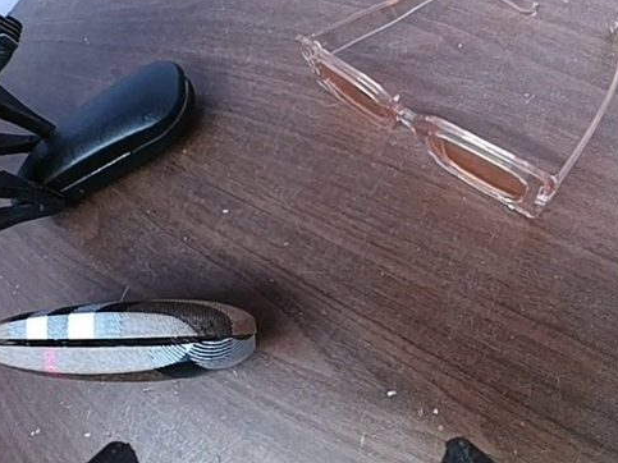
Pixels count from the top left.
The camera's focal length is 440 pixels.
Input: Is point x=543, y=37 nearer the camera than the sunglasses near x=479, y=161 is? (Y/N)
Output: N
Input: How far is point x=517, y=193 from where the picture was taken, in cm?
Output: about 17.5 cm
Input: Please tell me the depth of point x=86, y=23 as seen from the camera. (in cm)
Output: about 36.4 cm
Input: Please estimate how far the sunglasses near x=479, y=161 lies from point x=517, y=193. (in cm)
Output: about 2.3 cm
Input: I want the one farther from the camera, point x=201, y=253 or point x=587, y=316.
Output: point x=201, y=253
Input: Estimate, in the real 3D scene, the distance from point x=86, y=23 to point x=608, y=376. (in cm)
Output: about 49.6 cm
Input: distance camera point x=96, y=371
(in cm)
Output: about 16.3 cm
